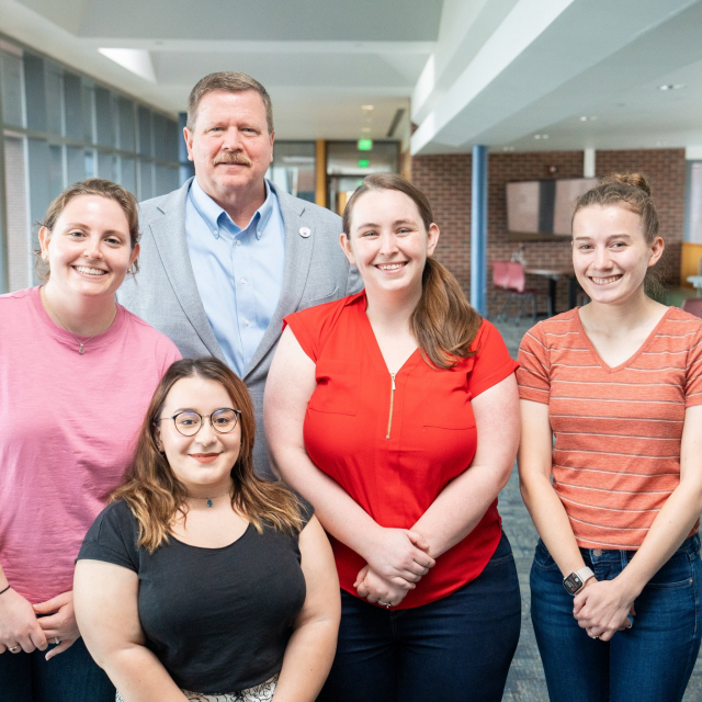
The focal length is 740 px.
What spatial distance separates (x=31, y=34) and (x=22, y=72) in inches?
23.5

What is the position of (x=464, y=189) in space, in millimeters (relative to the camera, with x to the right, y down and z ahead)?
(1954, -2784, 12719)

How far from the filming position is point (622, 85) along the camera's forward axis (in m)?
6.27

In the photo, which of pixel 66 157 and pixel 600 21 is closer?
pixel 600 21

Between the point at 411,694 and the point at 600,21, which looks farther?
the point at 600,21

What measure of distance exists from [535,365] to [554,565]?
43 cm

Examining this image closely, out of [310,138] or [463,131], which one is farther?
[310,138]

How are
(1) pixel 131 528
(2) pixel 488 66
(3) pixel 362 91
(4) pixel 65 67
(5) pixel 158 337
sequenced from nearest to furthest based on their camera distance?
(1) pixel 131 528
(5) pixel 158 337
(2) pixel 488 66
(4) pixel 65 67
(3) pixel 362 91

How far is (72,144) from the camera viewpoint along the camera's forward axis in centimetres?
922

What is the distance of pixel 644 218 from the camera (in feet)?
5.15

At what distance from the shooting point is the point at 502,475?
158 cm

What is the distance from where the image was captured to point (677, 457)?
153 cm

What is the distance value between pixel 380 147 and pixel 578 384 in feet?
53.5

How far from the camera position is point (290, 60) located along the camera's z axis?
9.75 metres

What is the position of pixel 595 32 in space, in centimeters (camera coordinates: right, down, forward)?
(144, -188, 436)

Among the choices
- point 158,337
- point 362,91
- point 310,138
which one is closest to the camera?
point 158,337

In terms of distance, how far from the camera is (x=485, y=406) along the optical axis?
1.57m

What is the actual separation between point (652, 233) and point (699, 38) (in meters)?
3.60

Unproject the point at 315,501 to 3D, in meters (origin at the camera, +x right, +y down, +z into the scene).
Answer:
(-0.08, 0.32, 1.57)

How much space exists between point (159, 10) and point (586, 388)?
25.2 feet

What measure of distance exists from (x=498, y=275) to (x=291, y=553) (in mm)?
11399

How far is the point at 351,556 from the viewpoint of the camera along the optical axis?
62.8 inches

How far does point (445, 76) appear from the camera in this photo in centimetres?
810
